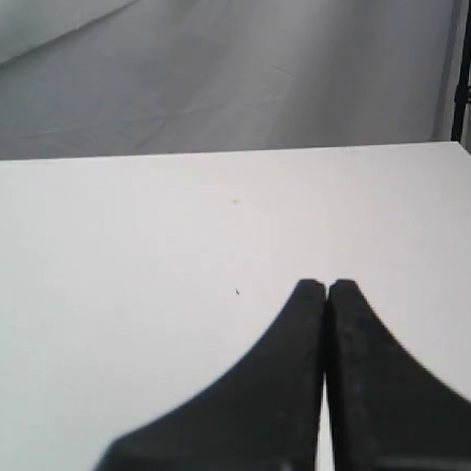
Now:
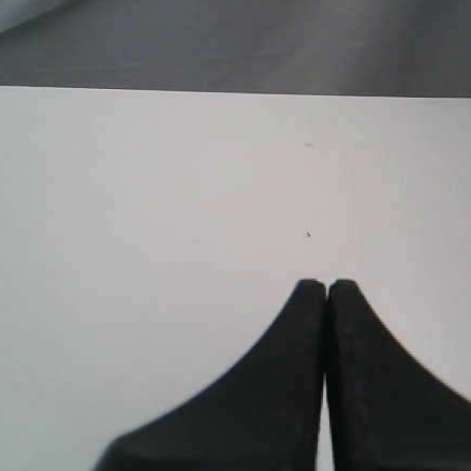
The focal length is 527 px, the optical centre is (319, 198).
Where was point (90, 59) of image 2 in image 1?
[8, 128]
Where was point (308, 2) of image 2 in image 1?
[231, 60]
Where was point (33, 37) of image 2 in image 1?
out of view
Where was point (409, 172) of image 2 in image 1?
[336, 221]
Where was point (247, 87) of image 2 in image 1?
[176, 145]
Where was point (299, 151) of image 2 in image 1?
[227, 209]
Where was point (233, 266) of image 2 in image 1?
[161, 335]
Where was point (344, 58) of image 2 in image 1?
[272, 111]
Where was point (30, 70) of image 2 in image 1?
out of view
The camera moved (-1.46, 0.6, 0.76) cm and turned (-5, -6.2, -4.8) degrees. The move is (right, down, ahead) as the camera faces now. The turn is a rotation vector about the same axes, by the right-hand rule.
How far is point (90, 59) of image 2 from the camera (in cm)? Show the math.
Same point in image 1: (8, 128)
Lens distortion: small
With the camera's turn undone = (8, 128) rotated by (5, 6.2, 4.8) degrees = (84, 63)
Parallax in x = 84 - 90 = -6 px, too small to triangulate
Estimated depth ≈ 111.9 cm
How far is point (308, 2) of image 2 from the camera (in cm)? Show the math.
Same point in image 1: (231, 60)
Lens distortion: small
With the camera's turn undone = (231, 60) rotated by (5, 6.2, 4.8) degrees = (301, 7)
Parallax in x = 301 - 308 = -7 px, too small to triangulate
Estimated depth ≈ 109.7 cm
